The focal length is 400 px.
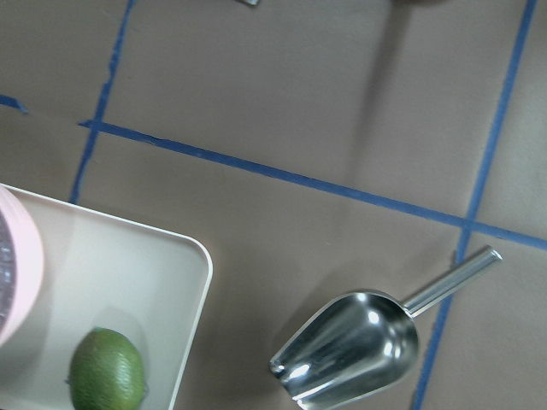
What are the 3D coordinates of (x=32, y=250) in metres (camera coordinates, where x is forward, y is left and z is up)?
(0.351, 0.215, -0.042)

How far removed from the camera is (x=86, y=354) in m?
0.365

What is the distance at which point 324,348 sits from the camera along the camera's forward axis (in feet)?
1.246

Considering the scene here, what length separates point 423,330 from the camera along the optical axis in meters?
0.411

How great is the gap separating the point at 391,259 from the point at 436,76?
0.642 feet

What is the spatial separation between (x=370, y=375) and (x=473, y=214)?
194 millimetres

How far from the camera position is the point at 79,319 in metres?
0.415

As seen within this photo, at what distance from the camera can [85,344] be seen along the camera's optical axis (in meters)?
0.372

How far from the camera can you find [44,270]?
16.39 inches

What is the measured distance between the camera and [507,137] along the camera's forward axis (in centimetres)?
40.9

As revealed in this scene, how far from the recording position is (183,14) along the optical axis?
418mm

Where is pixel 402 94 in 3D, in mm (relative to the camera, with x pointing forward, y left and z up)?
(411, -134, 114)

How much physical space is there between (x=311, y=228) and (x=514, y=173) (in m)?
0.217

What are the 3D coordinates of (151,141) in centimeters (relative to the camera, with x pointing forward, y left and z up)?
(41.9, 13.0, 6.6)

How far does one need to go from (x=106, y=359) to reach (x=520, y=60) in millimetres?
506

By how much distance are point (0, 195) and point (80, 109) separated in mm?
128

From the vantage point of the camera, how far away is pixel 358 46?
41.3 centimetres

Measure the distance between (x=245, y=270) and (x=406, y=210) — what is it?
179mm
